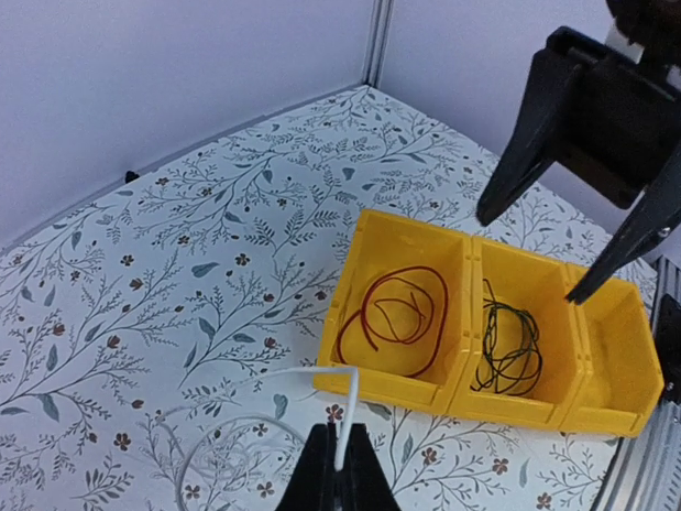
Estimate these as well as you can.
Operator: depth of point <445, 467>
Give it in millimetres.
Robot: Close to 295 mm.
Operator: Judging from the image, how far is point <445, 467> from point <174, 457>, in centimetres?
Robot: It's about 24.0 cm.
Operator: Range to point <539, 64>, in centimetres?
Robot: About 12.9 cm.
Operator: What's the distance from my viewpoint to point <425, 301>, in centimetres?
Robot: Roughly 40.8 cm from the viewpoint.
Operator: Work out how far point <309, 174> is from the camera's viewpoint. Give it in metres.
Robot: It's about 0.532 m away.
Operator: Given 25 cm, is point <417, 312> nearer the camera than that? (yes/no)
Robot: no
